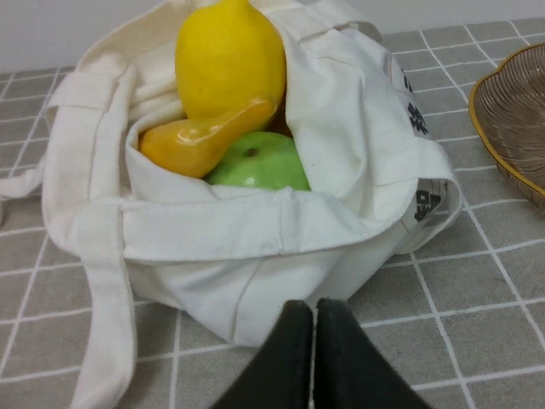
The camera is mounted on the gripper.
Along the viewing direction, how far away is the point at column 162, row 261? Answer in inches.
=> 9.2 in.
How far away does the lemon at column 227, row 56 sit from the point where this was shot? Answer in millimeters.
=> 263 mm.
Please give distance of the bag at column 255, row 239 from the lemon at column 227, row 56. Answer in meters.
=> 0.099 m.
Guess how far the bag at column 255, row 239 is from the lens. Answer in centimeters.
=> 22.5 cm.
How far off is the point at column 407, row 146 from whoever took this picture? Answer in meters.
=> 0.251 m.
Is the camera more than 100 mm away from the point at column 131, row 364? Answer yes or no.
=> Yes.
